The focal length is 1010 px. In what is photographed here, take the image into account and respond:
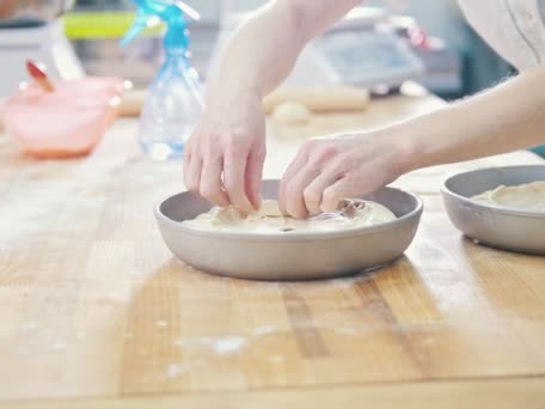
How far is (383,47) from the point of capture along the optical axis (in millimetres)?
2490

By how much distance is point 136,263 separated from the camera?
44.5 inches

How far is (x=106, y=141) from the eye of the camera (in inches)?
77.6

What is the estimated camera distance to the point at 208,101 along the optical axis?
4.16ft

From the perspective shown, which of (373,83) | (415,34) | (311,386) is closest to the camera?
(311,386)

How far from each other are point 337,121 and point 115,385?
1.38 meters

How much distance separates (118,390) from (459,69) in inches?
107

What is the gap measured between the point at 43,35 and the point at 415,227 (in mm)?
1394

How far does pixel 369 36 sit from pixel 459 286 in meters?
1.62

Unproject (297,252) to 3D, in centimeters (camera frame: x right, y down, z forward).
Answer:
(2, 5, 100)

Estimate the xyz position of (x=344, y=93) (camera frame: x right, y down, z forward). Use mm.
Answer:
(158, -242, 2200)

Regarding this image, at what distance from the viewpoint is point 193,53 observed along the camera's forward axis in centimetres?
329

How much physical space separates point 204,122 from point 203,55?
2105 mm

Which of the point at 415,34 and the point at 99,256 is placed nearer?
the point at 99,256

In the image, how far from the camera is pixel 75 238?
4.09 feet

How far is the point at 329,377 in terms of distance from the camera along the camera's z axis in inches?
31.3

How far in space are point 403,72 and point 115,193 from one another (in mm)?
1079

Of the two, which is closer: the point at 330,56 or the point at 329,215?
the point at 329,215

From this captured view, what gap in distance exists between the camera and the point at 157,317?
94 centimetres

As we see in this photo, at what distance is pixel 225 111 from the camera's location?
121 centimetres

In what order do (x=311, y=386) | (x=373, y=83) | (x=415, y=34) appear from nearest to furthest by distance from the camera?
(x=311, y=386) → (x=373, y=83) → (x=415, y=34)

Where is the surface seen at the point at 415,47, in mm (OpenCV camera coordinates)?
(440, -485, 3094)

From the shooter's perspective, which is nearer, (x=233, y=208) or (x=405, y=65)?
(x=233, y=208)
